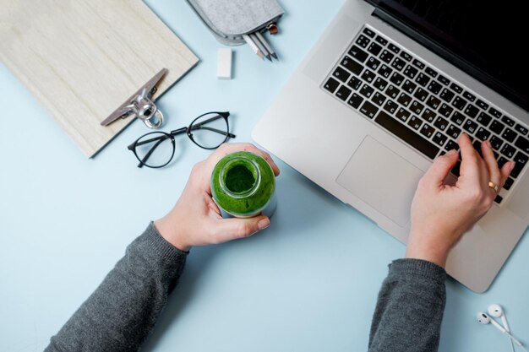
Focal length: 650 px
Tell me: the eyeglasses at x=196, y=132 or the glass jar at x=243, y=186, which is nearer the camera? Answer in a sentence. Weighing the eyeglasses at x=196, y=132 against the glass jar at x=243, y=186 for camera distance, the nearer is the glass jar.
Please work out how wide the glass jar at x=243, y=186 is. Round it. Answer in a sentence. Width-wise, the glass jar at x=243, y=186 comes in at 7 cm.
Tell me how wide the eyeglass lens at x=209, y=131 is. Round it. Answer in a sentence. Measured across, the eyeglass lens at x=209, y=131 comes to 5 cm.
Along its longest axis, how long is the knit sleeve cuff at x=417, y=269? Round it. Answer in a sentence. Tip to tip, the knit sleeve cuff at x=417, y=269 measures about 7 cm.
